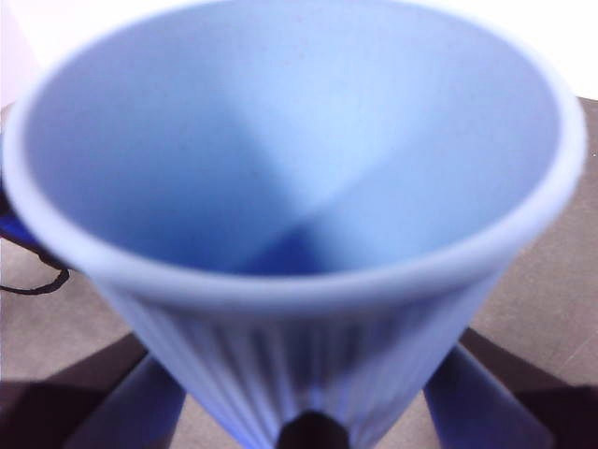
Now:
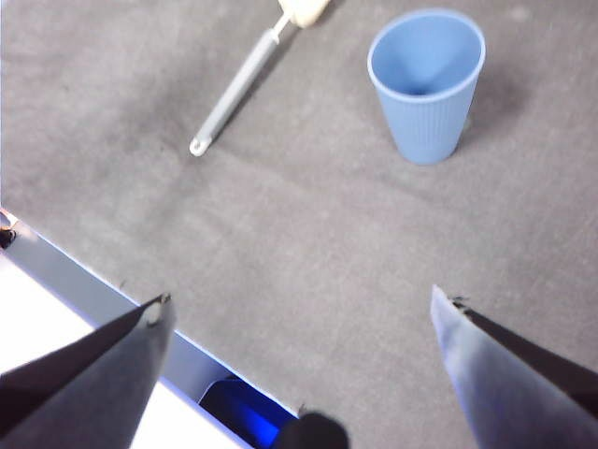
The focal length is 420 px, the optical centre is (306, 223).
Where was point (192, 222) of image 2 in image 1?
hidden
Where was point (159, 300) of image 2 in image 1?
on the gripper
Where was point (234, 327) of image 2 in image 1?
out of view
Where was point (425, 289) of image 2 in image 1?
out of view
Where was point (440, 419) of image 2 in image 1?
out of view
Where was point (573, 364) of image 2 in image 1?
on the gripper
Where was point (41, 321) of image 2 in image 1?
out of view
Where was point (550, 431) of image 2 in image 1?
on the gripper
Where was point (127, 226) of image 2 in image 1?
hidden
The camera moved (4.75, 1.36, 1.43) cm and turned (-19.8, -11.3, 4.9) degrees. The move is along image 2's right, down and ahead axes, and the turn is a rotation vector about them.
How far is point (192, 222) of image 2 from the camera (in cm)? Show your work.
Same point in image 1: hidden, so can't triangulate
Depth by eye ~ 43.2 cm
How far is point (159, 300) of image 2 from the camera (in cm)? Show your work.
Same point in image 1: it moves with the camera, so can't triangulate
Depth by eye ~ 10.5 cm
